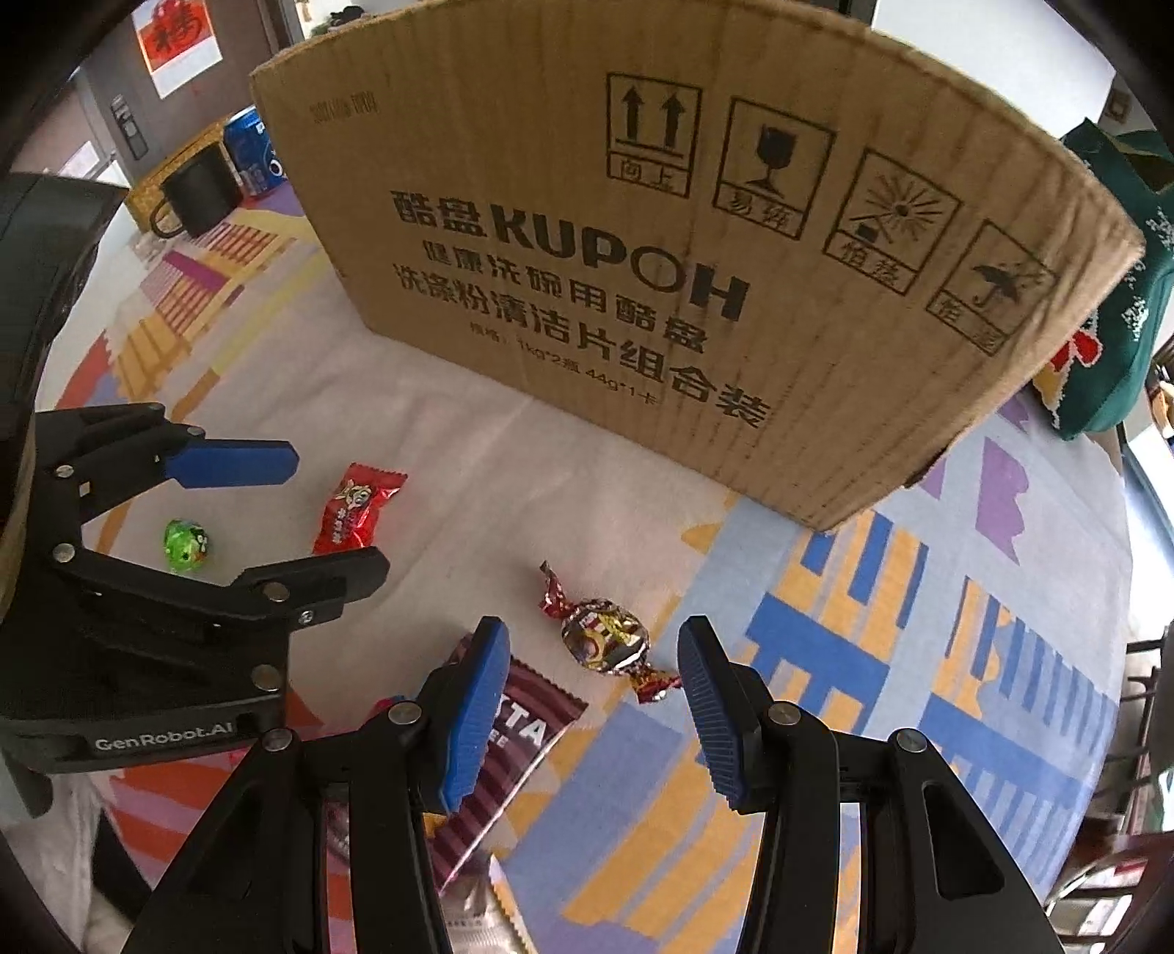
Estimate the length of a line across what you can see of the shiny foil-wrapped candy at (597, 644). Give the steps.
Real span ~ 2.1 cm
Edge pixels: (584, 666), (622, 607)
Span in the image = sqrt((622 - 584)**2 + (666 - 607)**2) = 70 px
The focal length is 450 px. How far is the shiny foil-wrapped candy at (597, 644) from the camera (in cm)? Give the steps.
Depth = focal length * real span / span in the image = 450 * 2.1 / 70 = 13.5 cm
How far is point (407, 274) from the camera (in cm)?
13.2
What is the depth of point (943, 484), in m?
0.161
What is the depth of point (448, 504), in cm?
16.2
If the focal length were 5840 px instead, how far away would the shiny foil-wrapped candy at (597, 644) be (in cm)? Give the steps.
Depth = focal length * real span / span in the image = 5840 * 2.1 / 70 = 175.2 cm
